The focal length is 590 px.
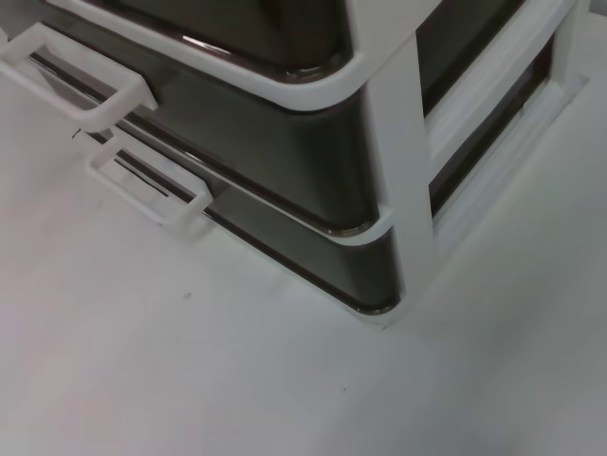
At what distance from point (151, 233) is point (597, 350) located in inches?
11.60

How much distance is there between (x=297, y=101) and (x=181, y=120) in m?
0.107

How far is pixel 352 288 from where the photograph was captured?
1.073 feet

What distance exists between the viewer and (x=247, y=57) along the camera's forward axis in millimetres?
200

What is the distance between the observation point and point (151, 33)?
0.228m

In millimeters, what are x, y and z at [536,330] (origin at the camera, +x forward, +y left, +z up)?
(329, -137, -59)

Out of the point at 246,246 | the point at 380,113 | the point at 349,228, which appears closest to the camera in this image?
the point at 380,113

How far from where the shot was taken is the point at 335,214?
0.254 meters

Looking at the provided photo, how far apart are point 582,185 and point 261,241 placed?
20.2 centimetres

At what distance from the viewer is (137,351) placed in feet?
1.254

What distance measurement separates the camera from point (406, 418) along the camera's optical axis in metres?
0.322

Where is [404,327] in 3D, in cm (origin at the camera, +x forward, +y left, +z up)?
(34.8, -6.9, -6.2)

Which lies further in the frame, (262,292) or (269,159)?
(262,292)

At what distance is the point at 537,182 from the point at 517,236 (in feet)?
0.131

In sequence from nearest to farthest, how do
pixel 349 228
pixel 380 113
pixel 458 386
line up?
1. pixel 380 113
2. pixel 349 228
3. pixel 458 386

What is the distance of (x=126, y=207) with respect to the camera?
1.481 feet

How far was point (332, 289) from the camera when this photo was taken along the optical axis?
1.165ft

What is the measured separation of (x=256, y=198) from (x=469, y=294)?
142 millimetres

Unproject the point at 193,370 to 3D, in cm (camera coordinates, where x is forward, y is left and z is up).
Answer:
(36.6, 5.9, -9.2)

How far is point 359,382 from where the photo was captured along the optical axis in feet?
1.110

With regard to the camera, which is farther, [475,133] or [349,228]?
[475,133]

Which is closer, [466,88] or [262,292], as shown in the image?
[466,88]

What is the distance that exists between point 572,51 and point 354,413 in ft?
0.823
